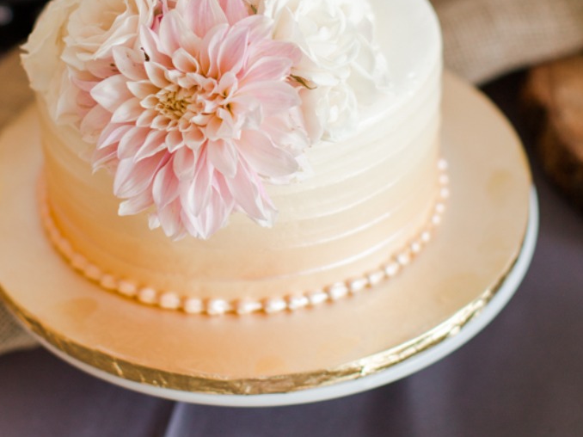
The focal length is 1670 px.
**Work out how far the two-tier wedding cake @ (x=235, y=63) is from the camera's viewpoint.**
76.1 centimeters

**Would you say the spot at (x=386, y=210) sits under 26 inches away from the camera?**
no

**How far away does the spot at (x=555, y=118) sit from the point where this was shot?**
102.6 centimeters

